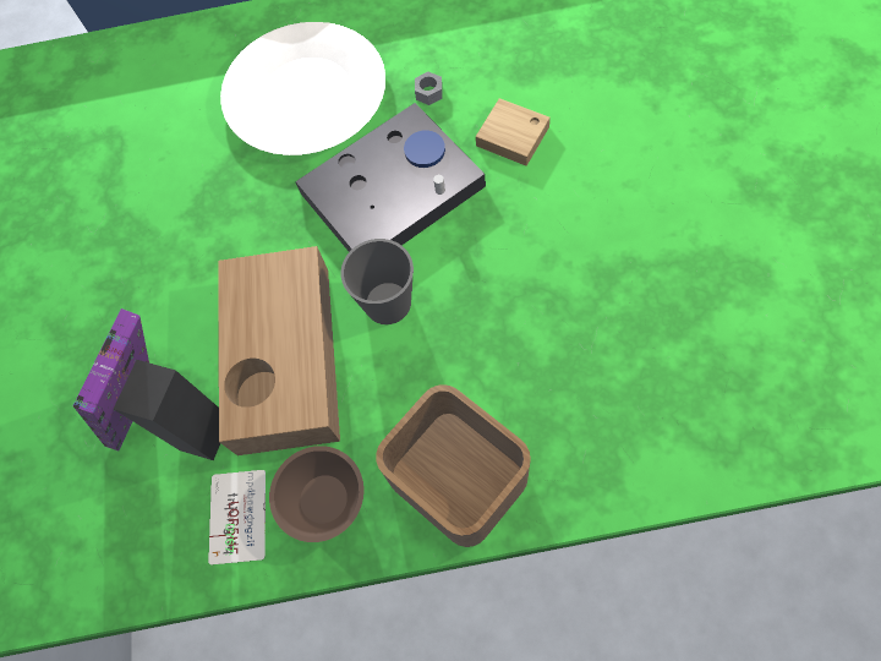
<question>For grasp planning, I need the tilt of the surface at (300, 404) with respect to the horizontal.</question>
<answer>0°</answer>
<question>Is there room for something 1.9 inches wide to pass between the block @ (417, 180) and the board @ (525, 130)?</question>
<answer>no</answer>
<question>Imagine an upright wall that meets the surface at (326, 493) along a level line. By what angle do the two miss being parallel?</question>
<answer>90°</answer>
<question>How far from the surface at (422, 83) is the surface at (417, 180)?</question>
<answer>5.9 inches</answer>
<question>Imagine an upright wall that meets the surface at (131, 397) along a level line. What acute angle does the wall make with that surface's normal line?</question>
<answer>0°</answer>
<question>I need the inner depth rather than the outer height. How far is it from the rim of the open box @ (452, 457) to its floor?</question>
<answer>2.8 inches</answer>
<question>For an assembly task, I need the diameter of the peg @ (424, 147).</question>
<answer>1.8 inches</answer>
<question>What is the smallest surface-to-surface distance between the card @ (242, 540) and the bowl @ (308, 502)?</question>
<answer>1.0 inches</answer>
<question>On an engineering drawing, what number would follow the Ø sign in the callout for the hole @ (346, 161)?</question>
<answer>0.8 inches</answer>
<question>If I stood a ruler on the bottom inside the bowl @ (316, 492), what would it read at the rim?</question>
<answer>1.2 inches</answer>
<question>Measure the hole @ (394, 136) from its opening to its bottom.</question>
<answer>0.4 inches</answer>
